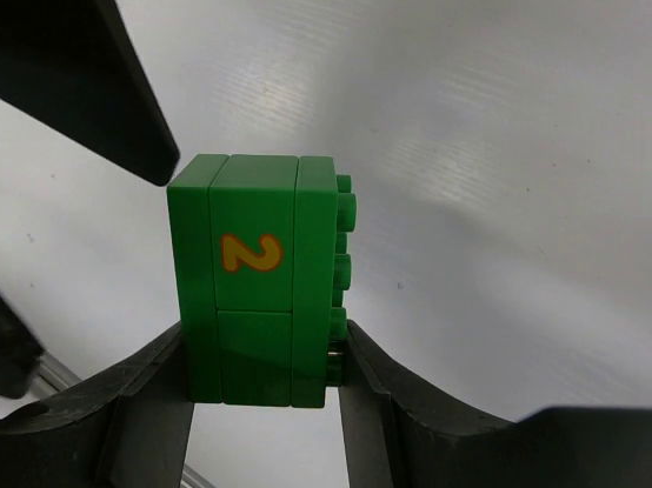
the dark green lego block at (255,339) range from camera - 12.0 cm
